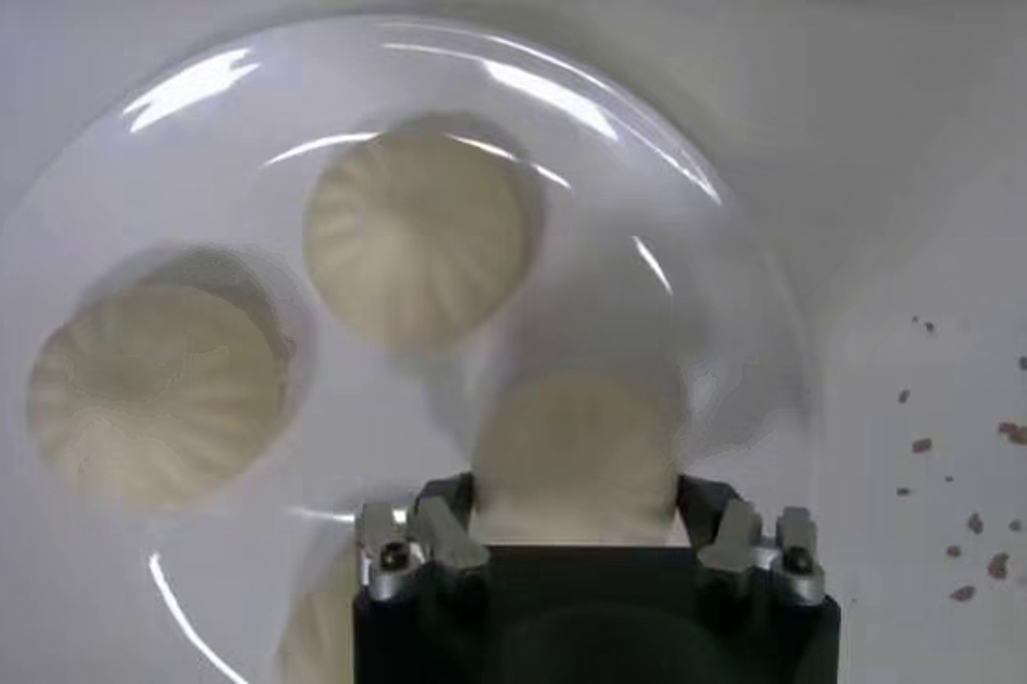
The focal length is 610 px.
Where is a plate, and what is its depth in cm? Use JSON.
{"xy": [120, 595], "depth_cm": 23.6}
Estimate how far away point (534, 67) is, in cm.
22.4
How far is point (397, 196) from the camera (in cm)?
20.7
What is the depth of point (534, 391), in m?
0.229
